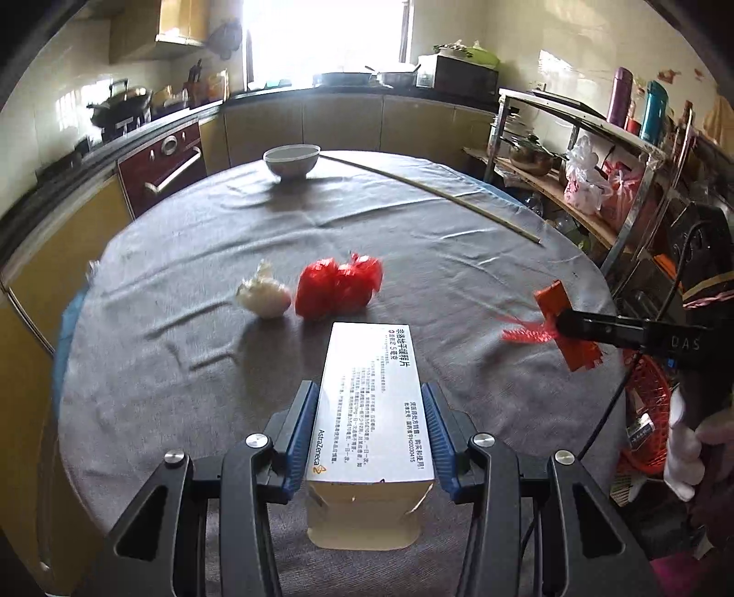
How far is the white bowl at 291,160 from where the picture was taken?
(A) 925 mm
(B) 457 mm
B
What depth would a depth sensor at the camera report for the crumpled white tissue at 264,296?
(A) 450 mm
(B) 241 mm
B
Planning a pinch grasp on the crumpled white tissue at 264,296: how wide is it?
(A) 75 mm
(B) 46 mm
B
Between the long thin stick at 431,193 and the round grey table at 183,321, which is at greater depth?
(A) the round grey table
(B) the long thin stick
B
